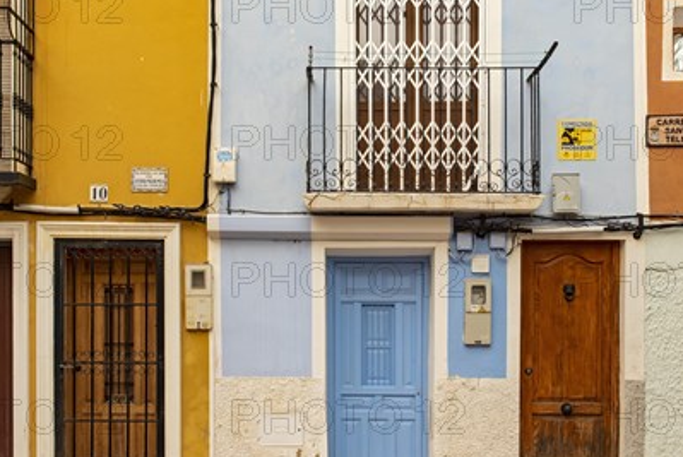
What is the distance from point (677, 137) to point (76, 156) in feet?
16.4

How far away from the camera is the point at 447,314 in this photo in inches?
263

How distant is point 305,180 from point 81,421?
277 centimetres

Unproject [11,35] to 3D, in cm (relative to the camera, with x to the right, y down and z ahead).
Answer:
(-266, -156, 663)

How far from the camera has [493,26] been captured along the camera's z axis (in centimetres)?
652

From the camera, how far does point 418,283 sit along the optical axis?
6.91 m

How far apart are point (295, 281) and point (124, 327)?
1523 mm

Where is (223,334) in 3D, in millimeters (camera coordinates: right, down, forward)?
(-972, 876, 6804)

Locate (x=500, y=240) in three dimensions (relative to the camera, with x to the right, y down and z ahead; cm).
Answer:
(132, 10, 659)

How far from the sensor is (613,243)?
21.9 ft

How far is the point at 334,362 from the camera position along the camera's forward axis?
6.95 metres

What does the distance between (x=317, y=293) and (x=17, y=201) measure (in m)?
2.57

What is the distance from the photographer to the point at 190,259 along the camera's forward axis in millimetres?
6798

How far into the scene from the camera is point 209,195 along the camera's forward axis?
6758 mm

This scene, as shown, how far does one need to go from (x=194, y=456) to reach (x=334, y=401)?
4.03 ft

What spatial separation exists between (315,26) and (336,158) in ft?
3.67

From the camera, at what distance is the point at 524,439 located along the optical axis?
6.80 metres

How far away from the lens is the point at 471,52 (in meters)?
6.56
